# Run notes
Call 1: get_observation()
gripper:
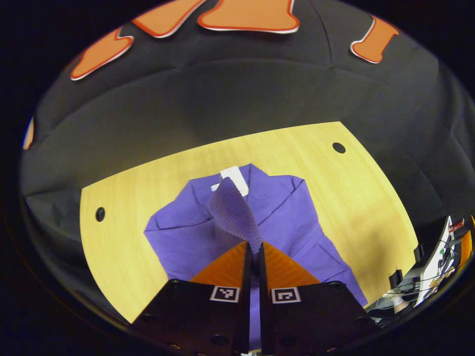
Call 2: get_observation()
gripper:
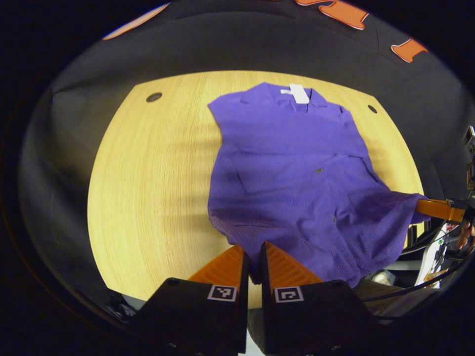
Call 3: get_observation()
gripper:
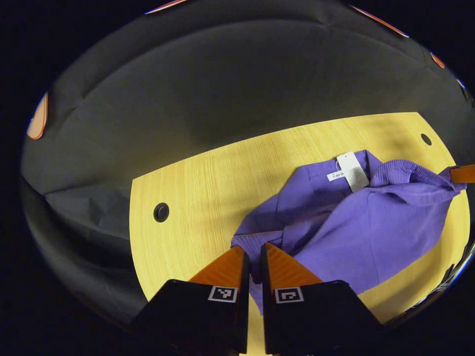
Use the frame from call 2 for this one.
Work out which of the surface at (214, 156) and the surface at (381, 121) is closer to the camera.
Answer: the surface at (214, 156)
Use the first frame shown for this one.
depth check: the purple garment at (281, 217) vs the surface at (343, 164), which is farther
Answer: the surface at (343, 164)
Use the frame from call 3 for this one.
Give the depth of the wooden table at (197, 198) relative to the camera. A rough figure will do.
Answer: around 363 mm
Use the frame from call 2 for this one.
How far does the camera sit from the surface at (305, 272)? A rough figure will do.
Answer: around 80 mm
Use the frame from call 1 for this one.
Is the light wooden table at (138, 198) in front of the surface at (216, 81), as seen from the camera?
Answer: no
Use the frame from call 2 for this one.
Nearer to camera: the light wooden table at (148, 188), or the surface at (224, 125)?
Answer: the light wooden table at (148, 188)
